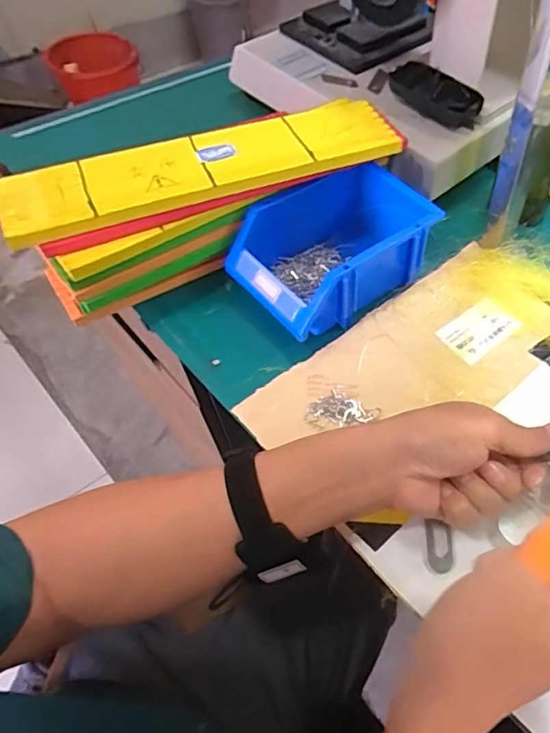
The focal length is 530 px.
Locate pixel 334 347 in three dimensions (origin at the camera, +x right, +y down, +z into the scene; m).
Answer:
(0.064, -0.016, 0.513)

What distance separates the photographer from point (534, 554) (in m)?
0.237

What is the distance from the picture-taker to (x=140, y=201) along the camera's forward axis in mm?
505

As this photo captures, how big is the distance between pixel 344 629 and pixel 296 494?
0.282 meters

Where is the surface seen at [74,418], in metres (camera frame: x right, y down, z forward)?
(-0.475, 0.144, 1.489)

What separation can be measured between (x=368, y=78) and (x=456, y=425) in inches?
21.98

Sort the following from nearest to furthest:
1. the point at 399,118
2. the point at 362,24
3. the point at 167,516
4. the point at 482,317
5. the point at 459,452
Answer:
the point at 459,452 < the point at 167,516 < the point at 482,317 < the point at 399,118 < the point at 362,24

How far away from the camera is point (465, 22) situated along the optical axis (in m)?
0.573

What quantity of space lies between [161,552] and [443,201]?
498 millimetres

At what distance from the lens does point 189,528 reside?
354mm

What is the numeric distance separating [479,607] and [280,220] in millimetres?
431

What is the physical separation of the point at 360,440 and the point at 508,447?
9.8 centimetres

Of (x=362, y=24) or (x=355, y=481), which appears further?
(x=362, y=24)

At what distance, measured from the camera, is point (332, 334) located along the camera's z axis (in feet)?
1.734

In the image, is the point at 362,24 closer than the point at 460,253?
No

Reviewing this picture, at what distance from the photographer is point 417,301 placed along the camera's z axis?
0.536 meters

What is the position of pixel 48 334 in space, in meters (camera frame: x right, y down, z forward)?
(-0.595, -0.075, 1.679)

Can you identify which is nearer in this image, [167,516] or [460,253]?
[167,516]

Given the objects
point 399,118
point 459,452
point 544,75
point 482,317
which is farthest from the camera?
point 399,118

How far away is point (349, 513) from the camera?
34.7cm

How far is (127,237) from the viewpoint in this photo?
50.9cm

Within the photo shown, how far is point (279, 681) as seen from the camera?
51.6cm

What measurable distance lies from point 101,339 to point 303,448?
137.2 cm
